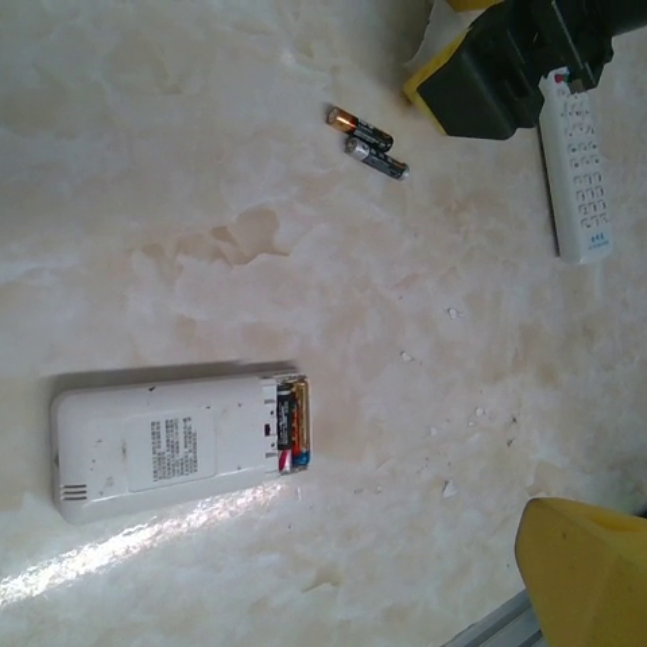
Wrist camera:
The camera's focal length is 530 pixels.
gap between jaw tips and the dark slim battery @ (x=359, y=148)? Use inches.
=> 9.8 inches
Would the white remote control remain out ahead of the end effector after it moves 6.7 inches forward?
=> yes
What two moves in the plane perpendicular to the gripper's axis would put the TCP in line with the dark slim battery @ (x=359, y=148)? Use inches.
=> 2.3 inches to the right / 1.3 inches up
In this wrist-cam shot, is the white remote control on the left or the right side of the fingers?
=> right
